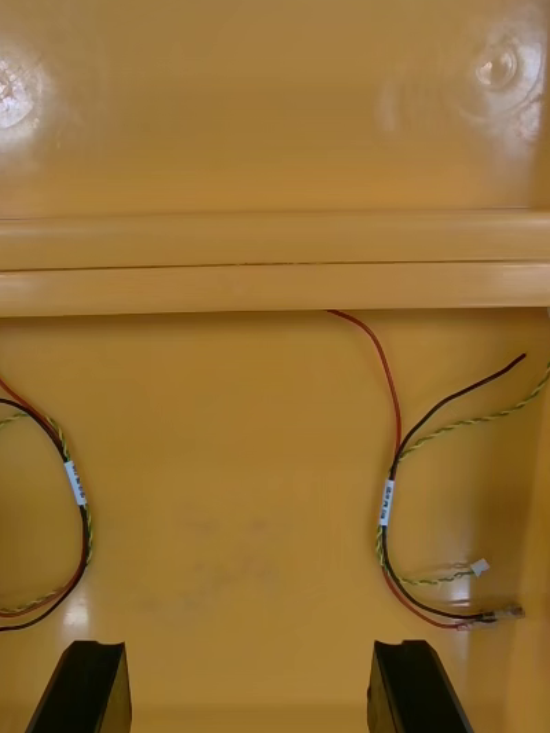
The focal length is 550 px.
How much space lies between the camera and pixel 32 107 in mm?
227

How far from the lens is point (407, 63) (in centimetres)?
23.0

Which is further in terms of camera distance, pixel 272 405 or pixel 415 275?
pixel 272 405

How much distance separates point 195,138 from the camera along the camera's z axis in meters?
0.23

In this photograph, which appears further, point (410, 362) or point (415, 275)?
point (410, 362)

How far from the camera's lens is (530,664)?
28.1 centimetres

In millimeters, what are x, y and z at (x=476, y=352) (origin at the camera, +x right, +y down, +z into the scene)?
(94, -6, 258)

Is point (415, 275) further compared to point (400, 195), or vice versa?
point (400, 195)

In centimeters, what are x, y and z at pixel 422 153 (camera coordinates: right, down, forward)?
(6.3, -9.0, 23.8)

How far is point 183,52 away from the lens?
22.5 cm

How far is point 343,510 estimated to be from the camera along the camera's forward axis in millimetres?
272

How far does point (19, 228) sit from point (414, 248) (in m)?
0.13

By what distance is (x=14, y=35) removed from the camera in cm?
22.0

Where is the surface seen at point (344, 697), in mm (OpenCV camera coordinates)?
(39, 188, 298)

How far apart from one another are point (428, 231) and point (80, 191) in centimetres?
14.8

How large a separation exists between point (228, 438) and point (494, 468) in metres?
0.13

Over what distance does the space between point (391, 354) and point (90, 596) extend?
0.20 metres

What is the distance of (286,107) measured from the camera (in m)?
0.23

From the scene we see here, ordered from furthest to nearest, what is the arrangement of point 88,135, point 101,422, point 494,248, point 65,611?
point 65,611 > point 101,422 > point 88,135 > point 494,248

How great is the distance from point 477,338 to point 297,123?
0.12 meters

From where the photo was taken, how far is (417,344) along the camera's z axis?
256mm

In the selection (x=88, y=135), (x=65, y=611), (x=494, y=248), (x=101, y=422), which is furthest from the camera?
(x=65, y=611)

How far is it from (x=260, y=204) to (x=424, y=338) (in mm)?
96
